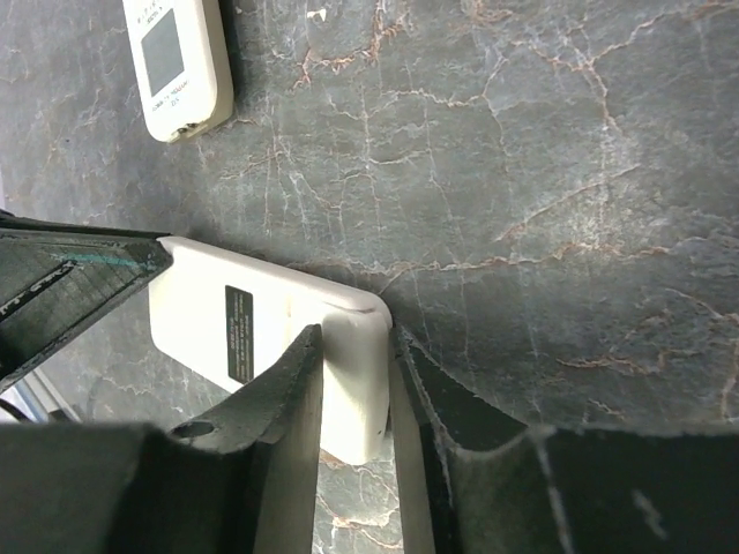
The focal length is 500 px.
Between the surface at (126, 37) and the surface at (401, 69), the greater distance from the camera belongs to the surface at (126, 37).
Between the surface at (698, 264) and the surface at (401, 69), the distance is 0.088 meters.
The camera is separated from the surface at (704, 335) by 0.099 meters.
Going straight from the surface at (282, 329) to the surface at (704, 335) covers 0.116 meters.
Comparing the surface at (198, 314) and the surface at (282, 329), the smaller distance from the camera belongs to the surface at (282, 329).
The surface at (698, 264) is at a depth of 0.098 meters.
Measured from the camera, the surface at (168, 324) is 0.219 meters away.
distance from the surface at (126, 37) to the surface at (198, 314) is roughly 0.155 meters
